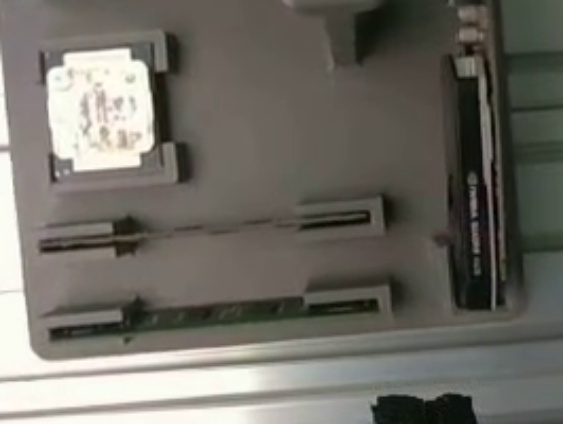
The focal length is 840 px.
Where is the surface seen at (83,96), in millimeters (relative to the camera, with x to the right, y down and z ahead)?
(-81, -48, 356)

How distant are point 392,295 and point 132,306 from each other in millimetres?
111

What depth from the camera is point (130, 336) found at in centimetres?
35.4

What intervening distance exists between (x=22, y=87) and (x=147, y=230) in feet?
0.268

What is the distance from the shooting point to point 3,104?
1.254 feet

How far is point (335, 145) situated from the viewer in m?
0.358

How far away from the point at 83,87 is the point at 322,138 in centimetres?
10.2

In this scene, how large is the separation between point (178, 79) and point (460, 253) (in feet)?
0.478

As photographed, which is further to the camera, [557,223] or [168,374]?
[168,374]

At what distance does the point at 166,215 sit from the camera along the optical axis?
368 mm

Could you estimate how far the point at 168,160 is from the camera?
356 millimetres

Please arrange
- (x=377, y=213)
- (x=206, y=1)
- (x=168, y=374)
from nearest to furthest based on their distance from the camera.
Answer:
(x=377, y=213) < (x=206, y=1) < (x=168, y=374)

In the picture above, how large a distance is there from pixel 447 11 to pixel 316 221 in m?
0.106

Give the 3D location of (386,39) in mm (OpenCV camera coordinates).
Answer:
(45, -74, 353)

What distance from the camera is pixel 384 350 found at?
37.2 centimetres

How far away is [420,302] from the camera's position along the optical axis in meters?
0.357

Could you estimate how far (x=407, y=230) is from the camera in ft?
1.166

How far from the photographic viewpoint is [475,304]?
291 mm

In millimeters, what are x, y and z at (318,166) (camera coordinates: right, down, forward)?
(16, -20, 359)

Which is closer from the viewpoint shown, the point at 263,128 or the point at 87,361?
the point at 263,128

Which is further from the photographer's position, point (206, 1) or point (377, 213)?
point (206, 1)

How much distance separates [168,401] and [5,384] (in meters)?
0.074

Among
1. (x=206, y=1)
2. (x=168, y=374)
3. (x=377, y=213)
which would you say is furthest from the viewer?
(x=168, y=374)
